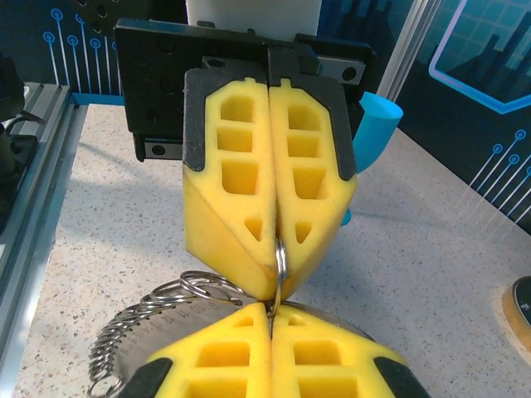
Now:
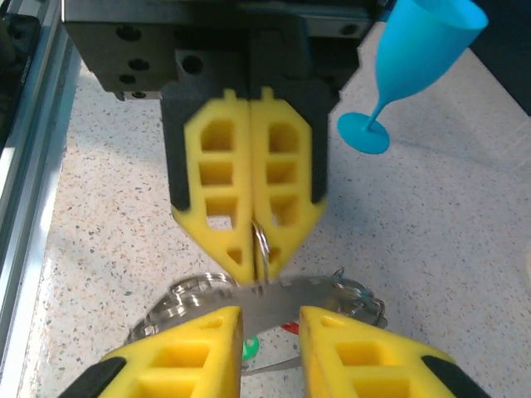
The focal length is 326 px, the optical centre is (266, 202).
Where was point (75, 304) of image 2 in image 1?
[56, 390]
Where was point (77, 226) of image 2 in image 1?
[62, 312]
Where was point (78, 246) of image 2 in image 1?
[62, 331]
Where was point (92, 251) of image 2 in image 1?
[76, 335]
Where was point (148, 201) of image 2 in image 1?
[131, 283]
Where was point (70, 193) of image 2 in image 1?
[57, 281]
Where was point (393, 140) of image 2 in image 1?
[354, 213]
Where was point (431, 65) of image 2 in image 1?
[368, 147]
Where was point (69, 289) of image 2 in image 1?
[50, 375]
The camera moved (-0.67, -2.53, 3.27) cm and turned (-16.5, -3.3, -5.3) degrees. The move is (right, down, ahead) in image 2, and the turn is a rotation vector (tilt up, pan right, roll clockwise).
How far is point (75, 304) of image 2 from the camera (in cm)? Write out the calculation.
In image 1: (56, 390)
Lens distortion: small
Corrected for the turn = (56, 390) rotated by (16.5, 3.3, 5.3) degrees = (91, 260)
Disparity in y = 260 - 304 = -44 px
Pixels from centre = 260 - 202 = 58 px
Depth = (focal length · move down - pixels from centre · move ahead) / disparity = (326 · (-2.53) - 58 · 3.27) / (-44) = (-824.78 - 189.66) / (-44) = -1014.44 / (-44) = 23.1 cm
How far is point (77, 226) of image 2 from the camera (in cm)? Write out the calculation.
In image 1: (62, 312)
Lens distortion: small
Corrected for the turn = (62, 312) rotated by (16.5, 3.3, 5.3) degrees = (91, 196)
Disparity in y = 196 - 226 = -30 px
Pixels from centre = 196 - 202 = -6 px
Depth = (focal length · move down - pixels from centre · move ahead) / disparity = (326 · (-2.53) - (-6) · 3.27) / (-30) = (-824.78 - (-19.62)) / (-30) = -805.16 / (-30) = 26.8 cm
